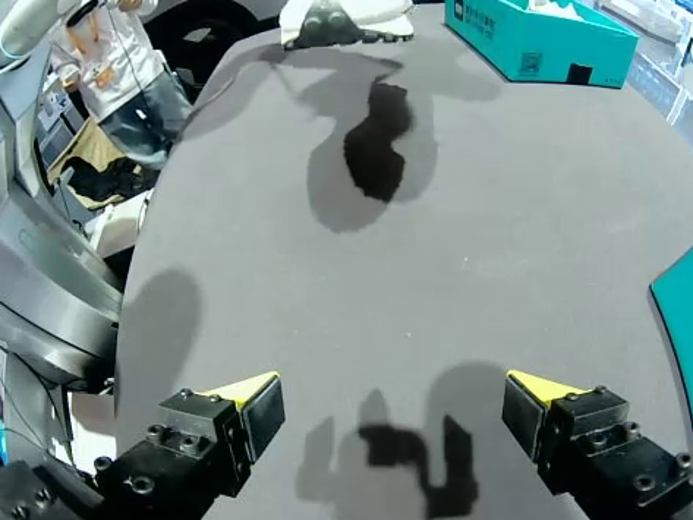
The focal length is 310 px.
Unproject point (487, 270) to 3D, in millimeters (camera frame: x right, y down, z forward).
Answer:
(127, 9, 261)

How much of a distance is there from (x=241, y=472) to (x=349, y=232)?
0.258 meters

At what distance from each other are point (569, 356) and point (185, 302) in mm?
385

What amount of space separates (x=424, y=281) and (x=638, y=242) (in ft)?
0.852

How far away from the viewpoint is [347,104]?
0.438 metres

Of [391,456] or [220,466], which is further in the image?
[391,456]

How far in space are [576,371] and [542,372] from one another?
0.033 meters

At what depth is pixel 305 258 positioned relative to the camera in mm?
307

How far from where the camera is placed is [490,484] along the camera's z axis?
0.170 m

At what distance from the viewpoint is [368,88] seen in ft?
1.492

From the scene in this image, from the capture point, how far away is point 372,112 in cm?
41.6

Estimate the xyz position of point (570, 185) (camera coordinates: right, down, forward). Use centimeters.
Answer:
(26.0, -9.2, 28.8)

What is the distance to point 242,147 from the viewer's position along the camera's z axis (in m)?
0.436

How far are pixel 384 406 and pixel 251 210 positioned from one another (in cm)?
26.3

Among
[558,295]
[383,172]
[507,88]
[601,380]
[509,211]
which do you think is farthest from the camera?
[507,88]

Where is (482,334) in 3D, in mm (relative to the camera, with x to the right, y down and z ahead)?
(111, 62, 233)

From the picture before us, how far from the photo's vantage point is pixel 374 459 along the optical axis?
202 mm

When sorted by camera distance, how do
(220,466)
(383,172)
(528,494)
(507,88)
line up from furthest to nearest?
(507,88)
(383,172)
(528,494)
(220,466)

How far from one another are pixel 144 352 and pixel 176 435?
0.987 ft

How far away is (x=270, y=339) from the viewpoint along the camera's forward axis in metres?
0.271

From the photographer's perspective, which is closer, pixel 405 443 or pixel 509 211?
pixel 405 443

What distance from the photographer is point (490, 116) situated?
0.371m
